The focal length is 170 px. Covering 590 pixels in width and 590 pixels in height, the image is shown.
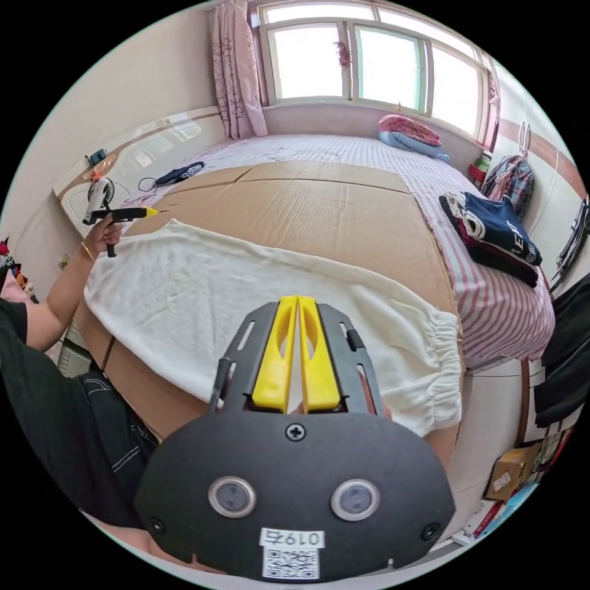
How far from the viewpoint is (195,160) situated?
150.1 cm

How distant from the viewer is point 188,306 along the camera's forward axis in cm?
35.1

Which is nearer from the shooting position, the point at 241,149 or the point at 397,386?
the point at 397,386

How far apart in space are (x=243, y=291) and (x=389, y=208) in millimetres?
577

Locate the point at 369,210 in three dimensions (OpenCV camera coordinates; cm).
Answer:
(24.4, -31.0, 52.1)

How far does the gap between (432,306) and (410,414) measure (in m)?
0.233

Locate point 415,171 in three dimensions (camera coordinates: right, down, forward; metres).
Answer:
(0.886, -0.979, 0.908)

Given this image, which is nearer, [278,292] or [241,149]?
[278,292]

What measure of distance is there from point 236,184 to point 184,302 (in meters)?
0.715

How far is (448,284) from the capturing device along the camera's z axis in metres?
0.341

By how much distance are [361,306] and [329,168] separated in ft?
2.810

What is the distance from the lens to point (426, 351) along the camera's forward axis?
24.4 cm

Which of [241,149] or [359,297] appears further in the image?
[241,149]

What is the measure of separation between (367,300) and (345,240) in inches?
7.53

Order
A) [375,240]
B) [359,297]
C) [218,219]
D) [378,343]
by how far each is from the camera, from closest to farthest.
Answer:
[378,343] < [359,297] < [375,240] < [218,219]

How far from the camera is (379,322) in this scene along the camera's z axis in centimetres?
30.7

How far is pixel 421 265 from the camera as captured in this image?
1.242 ft

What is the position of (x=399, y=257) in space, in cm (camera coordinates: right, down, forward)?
(26.0, -11.1, 39.5)

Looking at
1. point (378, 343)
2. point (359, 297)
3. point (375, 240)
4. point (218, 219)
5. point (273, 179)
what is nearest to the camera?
point (378, 343)

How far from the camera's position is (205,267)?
1.330 ft

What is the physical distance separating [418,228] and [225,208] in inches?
28.04

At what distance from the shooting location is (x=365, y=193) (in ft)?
1.956

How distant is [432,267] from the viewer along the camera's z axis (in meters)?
0.372
